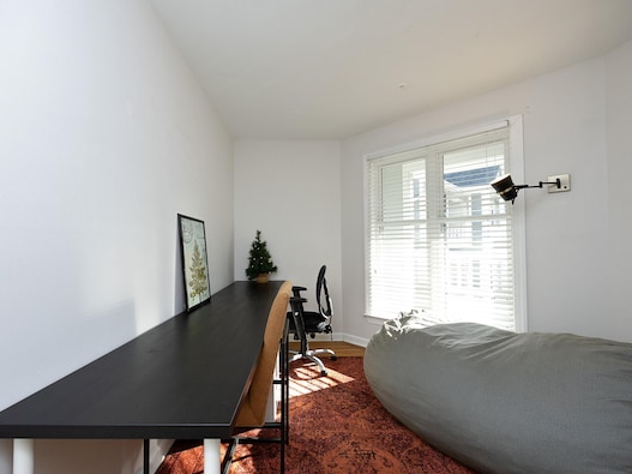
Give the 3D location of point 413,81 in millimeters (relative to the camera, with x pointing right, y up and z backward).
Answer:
(807, 1316, -2677)

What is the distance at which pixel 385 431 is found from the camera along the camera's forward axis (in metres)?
2.08

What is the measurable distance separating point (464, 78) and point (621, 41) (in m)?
0.97

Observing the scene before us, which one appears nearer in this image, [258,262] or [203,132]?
[203,132]

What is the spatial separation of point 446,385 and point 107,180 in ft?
6.44

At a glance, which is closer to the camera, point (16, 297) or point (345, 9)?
point (16, 297)

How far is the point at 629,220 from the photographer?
92.5 inches

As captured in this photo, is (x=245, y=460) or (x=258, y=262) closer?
(x=245, y=460)

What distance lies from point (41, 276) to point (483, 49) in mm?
2846

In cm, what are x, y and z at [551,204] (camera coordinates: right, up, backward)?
(194, 27, -271)

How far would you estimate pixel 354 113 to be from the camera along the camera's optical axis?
330cm

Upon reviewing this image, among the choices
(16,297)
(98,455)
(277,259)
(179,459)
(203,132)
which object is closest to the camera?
(16,297)

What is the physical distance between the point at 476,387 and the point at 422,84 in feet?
7.72

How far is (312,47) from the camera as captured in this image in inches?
83.9

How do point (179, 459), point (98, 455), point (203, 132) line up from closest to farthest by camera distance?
point (98, 455) < point (179, 459) < point (203, 132)

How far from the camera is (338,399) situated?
2503mm

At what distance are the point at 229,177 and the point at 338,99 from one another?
5.11 ft

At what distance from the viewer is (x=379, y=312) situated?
3.76 metres

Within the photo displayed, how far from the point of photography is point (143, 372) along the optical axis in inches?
38.9

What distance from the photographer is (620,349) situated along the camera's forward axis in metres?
1.54

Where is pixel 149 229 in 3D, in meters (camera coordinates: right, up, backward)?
(-0.87, 0.04, -1.56)

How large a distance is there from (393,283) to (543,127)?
2.01 metres

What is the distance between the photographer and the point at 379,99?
299 cm
